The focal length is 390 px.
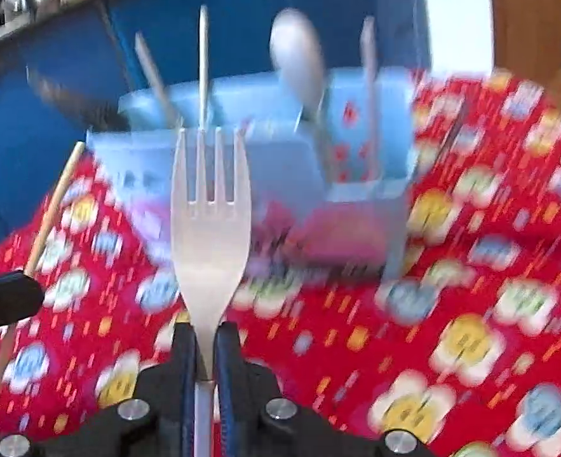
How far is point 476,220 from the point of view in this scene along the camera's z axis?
25.7 cm

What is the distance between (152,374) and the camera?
89 mm

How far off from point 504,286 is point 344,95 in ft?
0.49

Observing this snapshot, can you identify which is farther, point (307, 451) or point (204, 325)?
point (204, 325)

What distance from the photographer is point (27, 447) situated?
0.05 meters

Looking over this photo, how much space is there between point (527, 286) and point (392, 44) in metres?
1.29

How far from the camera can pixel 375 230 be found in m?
0.21

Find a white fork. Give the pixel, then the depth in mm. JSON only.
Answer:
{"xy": [210, 232], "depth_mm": 124}

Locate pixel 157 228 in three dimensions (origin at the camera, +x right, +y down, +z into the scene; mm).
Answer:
(-81, 0, 249)

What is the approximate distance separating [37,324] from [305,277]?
20.1 centimetres

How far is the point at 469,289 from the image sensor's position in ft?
0.70

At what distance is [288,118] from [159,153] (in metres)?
0.09

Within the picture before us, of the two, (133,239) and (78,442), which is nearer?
(78,442)

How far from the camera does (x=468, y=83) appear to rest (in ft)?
1.39

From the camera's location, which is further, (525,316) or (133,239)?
(133,239)

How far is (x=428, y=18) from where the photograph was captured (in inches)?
53.48

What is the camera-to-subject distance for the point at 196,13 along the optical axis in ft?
2.46

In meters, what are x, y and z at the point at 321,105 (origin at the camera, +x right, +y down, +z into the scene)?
(0.027, -0.073, 0.227)
